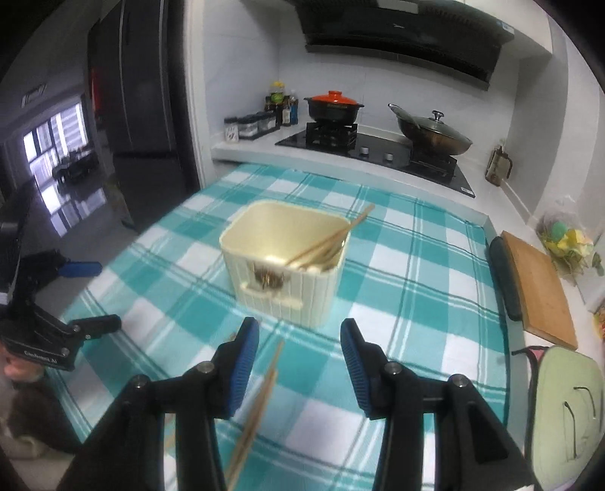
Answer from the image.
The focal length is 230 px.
### which is deeper the surface at 292,169 or the surface at 226,301
The surface at 292,169.

### Checking: how far is the surface at 226,301 from the surface at 423,385? Roughly is fine.
Approx. 343 mm.

### Looking at this photo, would you say the surface at 345,398 is nearer to the camera than the surface at 461,108? Return a boolean.
True

### Please compute the straight-line distance between the surface at 292,169 and the surface at 345,398. Roughly is fine.
Approx. 678 mm.

### If I'm looking through this camera, how far away is the surface at 245,238? Roughly is fine.
Approx. 361 mm.

### From where this photo was taken, how far away is the surface at 403,99? Roughly is fine.
Approx. 830 mm.

### camera to the surface at 423,385 distance pls
Roughly is fine.
Approx. 70 mm.

